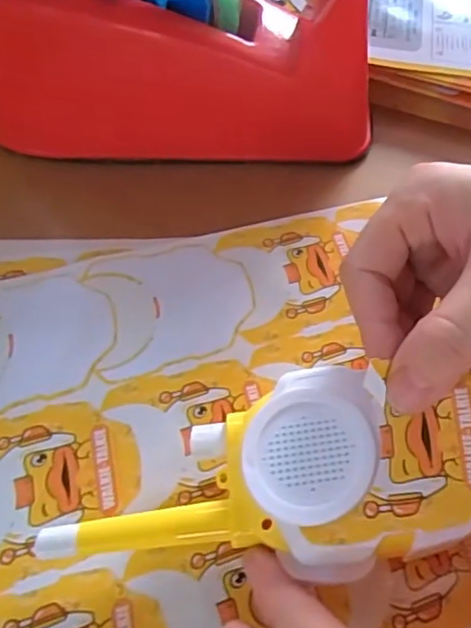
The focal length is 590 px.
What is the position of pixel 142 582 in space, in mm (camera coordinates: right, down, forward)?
(-29, 89, 223)

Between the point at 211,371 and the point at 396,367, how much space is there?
3.57 inches

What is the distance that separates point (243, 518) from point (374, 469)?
0.153ft

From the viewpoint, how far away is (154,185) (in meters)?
0.31

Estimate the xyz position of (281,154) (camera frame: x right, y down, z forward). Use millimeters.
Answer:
(25, -87, 310)

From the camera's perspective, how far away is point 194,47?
26.5 centimetres

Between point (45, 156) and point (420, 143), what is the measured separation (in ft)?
0.68

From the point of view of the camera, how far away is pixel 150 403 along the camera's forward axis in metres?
0.25

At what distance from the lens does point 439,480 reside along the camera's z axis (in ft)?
0.63

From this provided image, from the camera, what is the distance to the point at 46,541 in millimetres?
213

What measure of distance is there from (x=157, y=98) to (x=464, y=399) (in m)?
0.20

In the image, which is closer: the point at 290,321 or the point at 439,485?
the point at 439,485

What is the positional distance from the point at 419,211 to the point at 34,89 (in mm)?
201

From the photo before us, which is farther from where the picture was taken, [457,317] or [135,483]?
[135,483]

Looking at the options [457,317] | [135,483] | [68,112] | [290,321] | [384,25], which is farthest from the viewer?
[384,25]

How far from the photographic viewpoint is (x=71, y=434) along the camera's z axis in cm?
24.8

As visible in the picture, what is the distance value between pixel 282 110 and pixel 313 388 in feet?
0.48

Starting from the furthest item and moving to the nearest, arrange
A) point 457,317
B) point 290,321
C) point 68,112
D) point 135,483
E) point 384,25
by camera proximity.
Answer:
point 384,25 → point 68,112 → point 290,321 → point 135,483 → point 457,317

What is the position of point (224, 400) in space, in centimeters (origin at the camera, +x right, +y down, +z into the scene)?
(-0.3, 3.3, 25.1)

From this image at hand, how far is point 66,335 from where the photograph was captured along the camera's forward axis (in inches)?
10.54

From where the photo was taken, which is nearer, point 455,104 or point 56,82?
point 56,82

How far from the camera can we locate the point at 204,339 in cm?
26.4

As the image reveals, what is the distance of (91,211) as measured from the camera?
0.994 feet
